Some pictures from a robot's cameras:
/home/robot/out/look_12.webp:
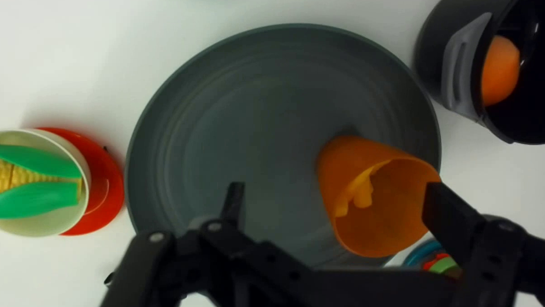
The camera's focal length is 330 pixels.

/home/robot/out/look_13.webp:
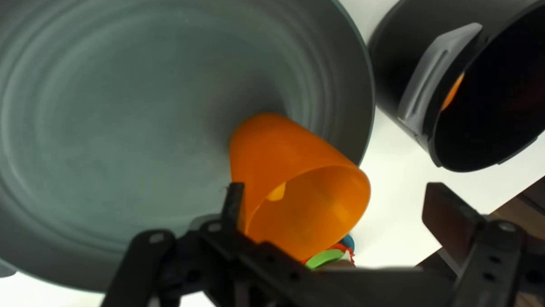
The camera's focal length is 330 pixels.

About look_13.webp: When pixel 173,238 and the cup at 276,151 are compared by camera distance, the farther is the cup at 276,151.
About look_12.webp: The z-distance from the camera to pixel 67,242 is 29 cm.
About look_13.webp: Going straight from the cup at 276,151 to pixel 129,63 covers 10 cm.
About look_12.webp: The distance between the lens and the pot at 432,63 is 24 cm.
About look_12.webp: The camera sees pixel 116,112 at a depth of 26 cm.
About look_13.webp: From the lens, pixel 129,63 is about 19 cm away.
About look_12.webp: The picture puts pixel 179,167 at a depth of 28 cm.
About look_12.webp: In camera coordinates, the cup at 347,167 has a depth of 23 cm.
